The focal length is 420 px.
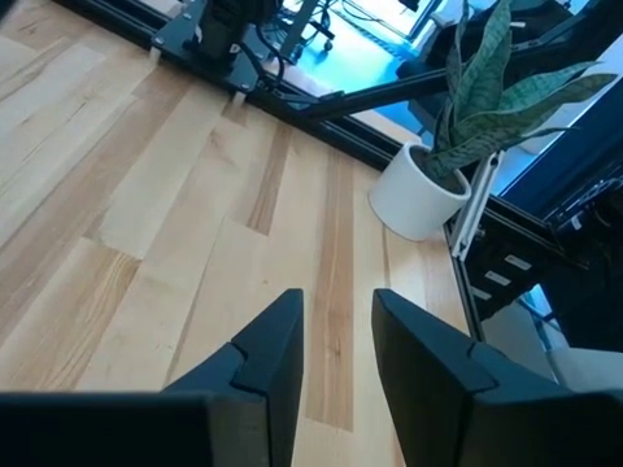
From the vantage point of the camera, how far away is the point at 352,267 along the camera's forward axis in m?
0.411

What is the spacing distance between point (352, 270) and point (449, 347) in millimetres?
336

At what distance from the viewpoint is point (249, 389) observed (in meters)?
0.058

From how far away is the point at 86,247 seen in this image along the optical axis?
28.3 cm

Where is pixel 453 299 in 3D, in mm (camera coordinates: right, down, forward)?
(155, 72, 462)

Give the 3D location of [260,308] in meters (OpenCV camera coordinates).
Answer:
(-0.040, 0.058, 0.323)

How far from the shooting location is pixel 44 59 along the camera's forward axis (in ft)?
1.283

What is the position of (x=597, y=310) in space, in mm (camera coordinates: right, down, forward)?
(1400, 378, 2065)

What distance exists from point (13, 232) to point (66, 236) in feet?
0.100

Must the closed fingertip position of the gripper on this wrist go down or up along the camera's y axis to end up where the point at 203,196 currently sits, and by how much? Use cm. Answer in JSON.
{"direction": "up", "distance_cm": 5.3}

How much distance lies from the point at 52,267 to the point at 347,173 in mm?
355

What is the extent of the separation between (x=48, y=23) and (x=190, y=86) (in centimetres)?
15.2

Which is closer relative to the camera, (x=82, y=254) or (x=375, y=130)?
(x=82, y=254)

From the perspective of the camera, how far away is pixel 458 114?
43.6 cm

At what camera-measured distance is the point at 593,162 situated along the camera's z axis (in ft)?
7.945

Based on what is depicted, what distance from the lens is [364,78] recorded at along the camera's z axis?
3.440m

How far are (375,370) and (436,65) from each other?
236.8 cm

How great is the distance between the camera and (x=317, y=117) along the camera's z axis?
1.778 feet

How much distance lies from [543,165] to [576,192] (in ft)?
0.870

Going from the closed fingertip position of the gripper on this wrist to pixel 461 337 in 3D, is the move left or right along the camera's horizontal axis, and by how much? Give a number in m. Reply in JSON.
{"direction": "right", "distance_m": 0.020}

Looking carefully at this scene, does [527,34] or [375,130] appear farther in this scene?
[527,34]

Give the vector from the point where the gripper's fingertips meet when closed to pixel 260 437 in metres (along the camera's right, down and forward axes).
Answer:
(-0.014, 0.005, -0.057)

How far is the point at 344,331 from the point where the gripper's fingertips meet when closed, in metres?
0.249

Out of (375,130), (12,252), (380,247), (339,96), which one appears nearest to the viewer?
(12,252)

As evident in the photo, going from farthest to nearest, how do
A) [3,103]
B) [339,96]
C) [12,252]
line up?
1. [339,96]
2. [3,103]
3. [12,252]

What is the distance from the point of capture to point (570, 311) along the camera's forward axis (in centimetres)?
215.9

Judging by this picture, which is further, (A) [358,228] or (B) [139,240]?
(A) [358,228]
